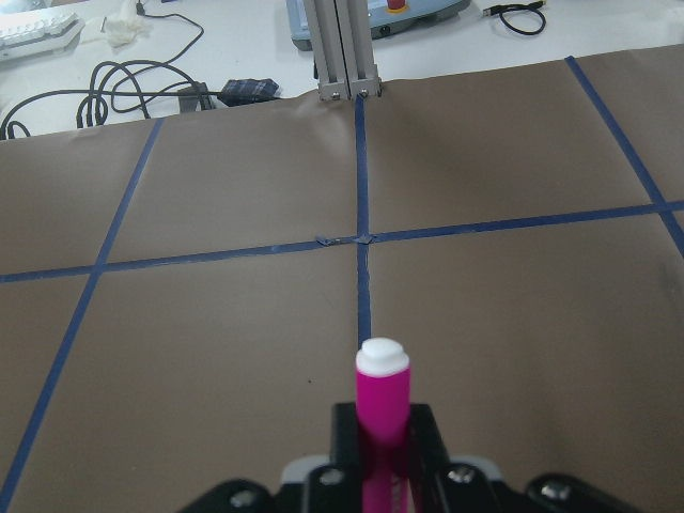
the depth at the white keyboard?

95.7 cm.

